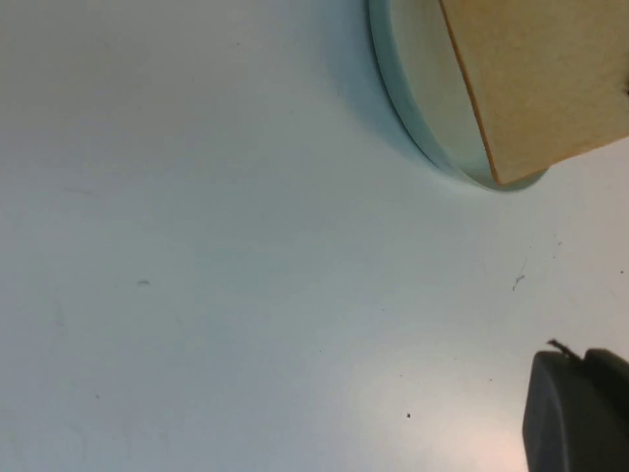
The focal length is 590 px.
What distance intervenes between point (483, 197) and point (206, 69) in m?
0.195

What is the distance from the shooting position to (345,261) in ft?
0.872

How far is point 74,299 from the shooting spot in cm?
18.6

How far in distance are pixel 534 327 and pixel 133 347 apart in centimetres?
28.1

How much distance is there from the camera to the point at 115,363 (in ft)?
0.634

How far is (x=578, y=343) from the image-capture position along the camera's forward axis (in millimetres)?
432

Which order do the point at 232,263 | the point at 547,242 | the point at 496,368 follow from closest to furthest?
1. the point at 232,263
2. the point at 496,368
3. the point at 547,242

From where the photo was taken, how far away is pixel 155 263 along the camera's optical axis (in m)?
0.204

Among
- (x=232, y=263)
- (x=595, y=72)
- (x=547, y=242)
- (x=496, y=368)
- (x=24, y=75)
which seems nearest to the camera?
(x=24, y=75)

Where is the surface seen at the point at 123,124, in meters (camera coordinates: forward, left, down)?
(0.199, 0.062, -0.037)

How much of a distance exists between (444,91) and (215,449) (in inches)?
8.12

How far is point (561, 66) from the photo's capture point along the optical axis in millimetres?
271

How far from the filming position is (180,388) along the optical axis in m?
0.208

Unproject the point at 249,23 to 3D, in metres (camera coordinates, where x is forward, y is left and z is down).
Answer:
(0.236, 0.025, -0.084)

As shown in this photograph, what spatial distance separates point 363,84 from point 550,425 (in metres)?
0.209

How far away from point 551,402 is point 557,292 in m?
0.341

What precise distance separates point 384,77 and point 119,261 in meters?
0.159

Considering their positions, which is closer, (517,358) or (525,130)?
(525,130)

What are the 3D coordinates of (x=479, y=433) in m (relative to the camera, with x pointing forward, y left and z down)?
(0.335, -0.095, 0.114)

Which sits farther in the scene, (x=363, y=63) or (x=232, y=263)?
(x=363, y=63)

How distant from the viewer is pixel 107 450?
7.50 inches

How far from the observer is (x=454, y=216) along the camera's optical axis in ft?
1.076
